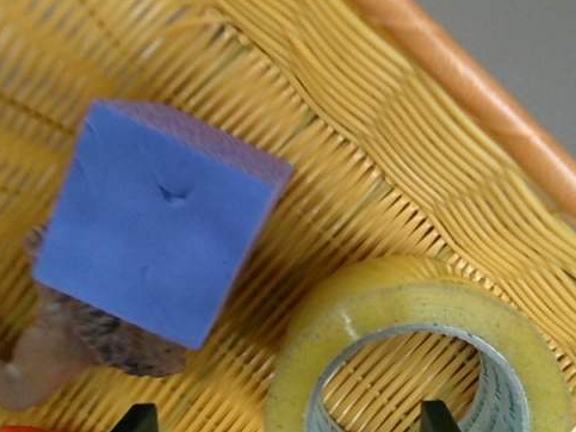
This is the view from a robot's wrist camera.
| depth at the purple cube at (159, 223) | 0.14 metres. |
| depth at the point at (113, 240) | 0.15 metres. |
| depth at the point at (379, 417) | 0.21 metres. |
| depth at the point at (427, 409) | 0.14 metres. |
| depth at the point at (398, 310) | 0.16 metres. |
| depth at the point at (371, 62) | 0.15 metres. |
